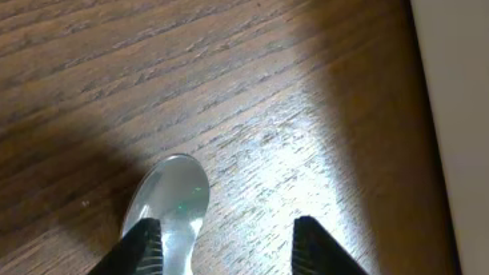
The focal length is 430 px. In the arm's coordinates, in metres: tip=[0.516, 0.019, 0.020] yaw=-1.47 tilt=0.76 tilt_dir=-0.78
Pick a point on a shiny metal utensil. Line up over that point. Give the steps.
Shiny metal utensil: at (171, 196)
Where the gripper would land: (171, 212)
Error right in the image ~ -0.001 m
Error up in the image ~ 0.004 m
Image right, in the arm's axes = (cos(yaw), sin(yaw)) = (cos(-1.47), sin(-1.47)) = (0.101, -0.995)
Image up, in the arm's axes = (-sin(yaw), cos(yaw)) = (0.995, 0.101)
Move = error right * image right + error up * image up = -0.001 * (0.101, -0.995) + 0.004 * (0.995, 0.101) = (0.004, 0.001) m
Goal = tip + move = (0.516, 0.019) + (0.004, 0.001) = (0.520, 0.020) m
Distance to move = sqrt(0.004**2 + 0.001**2) = 0.004 m
Lined up to begin with (within 0.02 m)? 0.004 < 0.02, so yes
